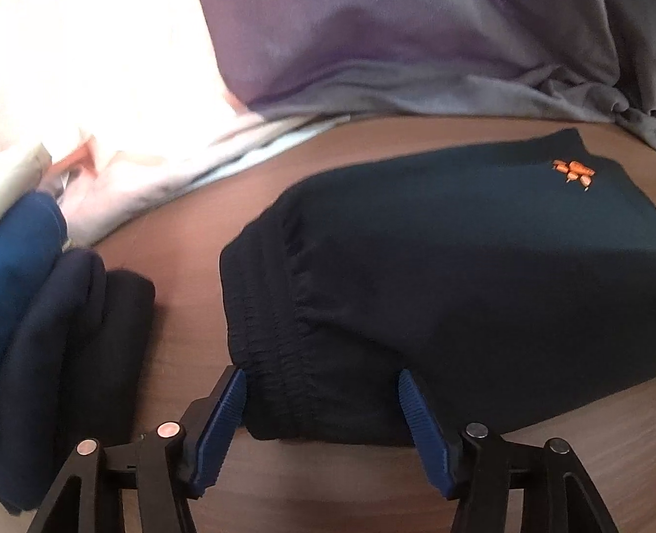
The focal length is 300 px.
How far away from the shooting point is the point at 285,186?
0.254m

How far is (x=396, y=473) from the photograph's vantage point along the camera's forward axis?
0.099 meters

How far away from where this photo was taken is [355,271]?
0.434ft

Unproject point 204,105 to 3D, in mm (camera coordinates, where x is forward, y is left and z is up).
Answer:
(293, 141, 192)

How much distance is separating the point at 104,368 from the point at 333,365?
0.133 meters

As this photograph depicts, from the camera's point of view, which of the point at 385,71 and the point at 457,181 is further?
the point at 385,71

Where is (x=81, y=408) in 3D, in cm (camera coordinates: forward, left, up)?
(10.6, 13.3, -7.2)

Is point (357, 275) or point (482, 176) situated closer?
point (357, 275)

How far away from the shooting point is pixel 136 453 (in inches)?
2.32

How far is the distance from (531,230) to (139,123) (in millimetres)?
395

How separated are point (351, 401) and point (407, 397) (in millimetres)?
23

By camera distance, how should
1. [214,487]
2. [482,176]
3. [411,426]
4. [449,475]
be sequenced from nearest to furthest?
[449,475], [411,426], [214,487], [482,176]

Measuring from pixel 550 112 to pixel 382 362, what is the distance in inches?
13.41

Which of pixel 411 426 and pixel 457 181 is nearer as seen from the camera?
pixel 411 426

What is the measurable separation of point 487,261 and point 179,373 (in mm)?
180

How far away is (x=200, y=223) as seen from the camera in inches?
10.08

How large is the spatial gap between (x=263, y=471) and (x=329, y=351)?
6.6cm

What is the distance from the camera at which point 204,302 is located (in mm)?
189

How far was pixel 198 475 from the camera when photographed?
56mm

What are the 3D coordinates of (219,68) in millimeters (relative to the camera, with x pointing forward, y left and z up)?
(267, 119, 224)

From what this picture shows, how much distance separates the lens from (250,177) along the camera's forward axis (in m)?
0.285

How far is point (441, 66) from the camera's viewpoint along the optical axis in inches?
10.37

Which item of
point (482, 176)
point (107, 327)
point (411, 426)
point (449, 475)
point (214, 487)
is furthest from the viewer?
point (482, 176)
